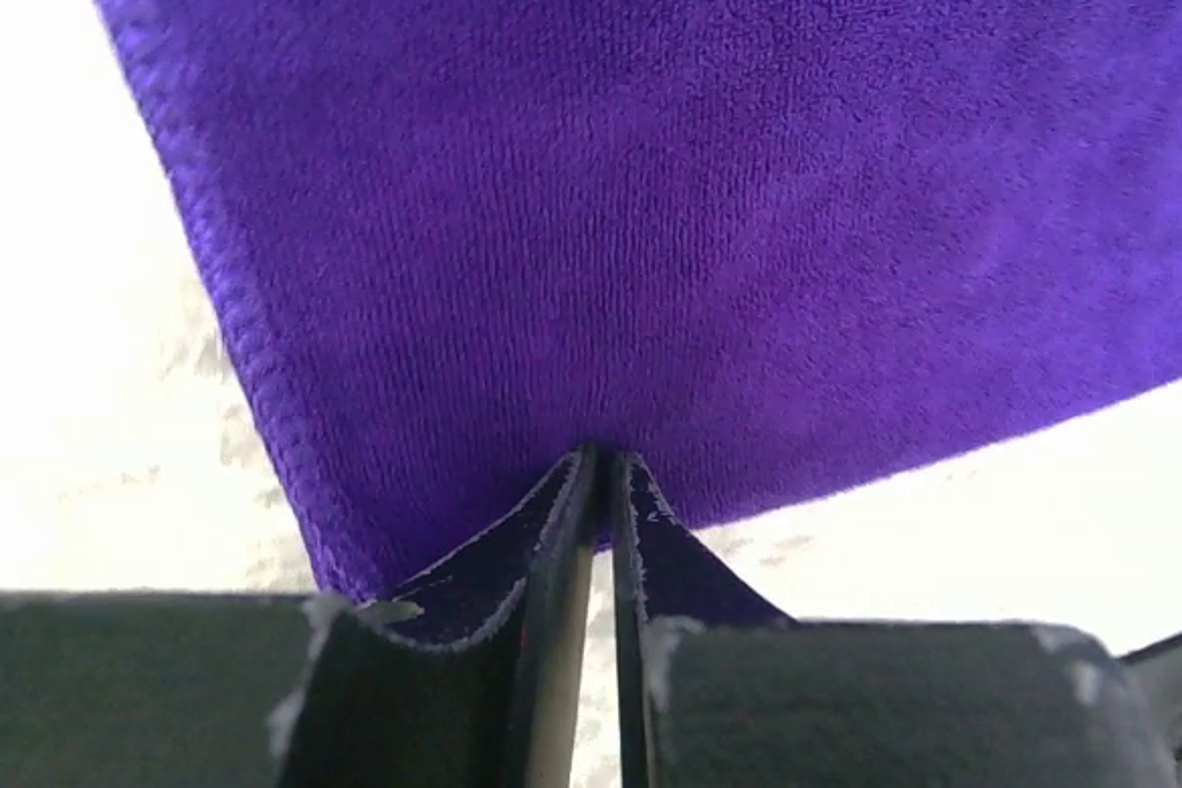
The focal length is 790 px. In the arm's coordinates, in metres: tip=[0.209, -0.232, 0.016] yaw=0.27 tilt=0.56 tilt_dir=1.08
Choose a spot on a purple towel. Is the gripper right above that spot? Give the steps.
Purple towel: pixel (793, 190)
Going straight down, the gripper lands at: (590, 451)
Offset right in the image ~ 0.037 m
Offset up in the image ~ 0.049 m
Image right, in the arm's axes = (cos(yaw), sin(yaw)) = (cos(0.27), sin(0.27)) = (0.964, 0.267)
Image up, in the arm's axes = (-sin(yaw), cos(yaw)) = (-0.267, 0.964)
Move = offset right * image right + offset up * image up = 0.037 * (0.964, 0.267) + 0.049 * (-0.267, 0.964) = (0.023, 0.057) m
Target = tip + move = (0.209, -0.232) + (0.023, 0.057) = (0.232, -0.175) m
Length of the move = sqrt(0.023**2 + 0.057**2) = 0.061 m
Lined up (within 0.02 m)? 0.061 >= 0.02, so no
